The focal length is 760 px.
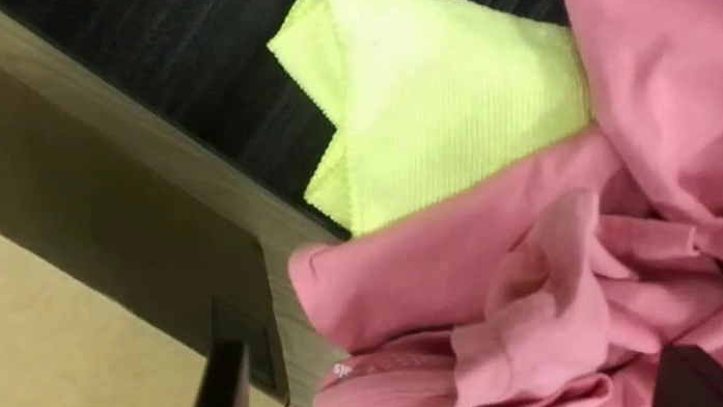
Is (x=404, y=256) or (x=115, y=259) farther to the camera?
(x=115, y=259)

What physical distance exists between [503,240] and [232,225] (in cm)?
39.4

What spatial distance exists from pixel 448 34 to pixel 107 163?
349mm

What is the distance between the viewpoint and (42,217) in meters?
0.363

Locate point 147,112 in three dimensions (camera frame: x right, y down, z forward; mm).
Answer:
(-163, -69, 577)

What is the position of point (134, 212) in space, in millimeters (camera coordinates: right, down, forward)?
(-142, 5, 467)

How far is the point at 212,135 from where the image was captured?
4.376 feet

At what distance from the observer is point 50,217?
369mm

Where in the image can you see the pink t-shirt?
(630, 250)

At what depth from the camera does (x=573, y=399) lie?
215mm

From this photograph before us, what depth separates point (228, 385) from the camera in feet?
0.430

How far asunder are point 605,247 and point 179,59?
1.147 m

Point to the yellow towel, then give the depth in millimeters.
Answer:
(451,105), 232 millimeters

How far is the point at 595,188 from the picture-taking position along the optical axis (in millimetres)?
234

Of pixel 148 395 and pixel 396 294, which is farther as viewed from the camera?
pixel 148 395

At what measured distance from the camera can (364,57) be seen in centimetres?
22.8

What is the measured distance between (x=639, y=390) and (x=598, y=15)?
11.2cm

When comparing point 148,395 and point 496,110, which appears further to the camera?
point 148,395

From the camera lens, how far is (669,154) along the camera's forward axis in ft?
0.738
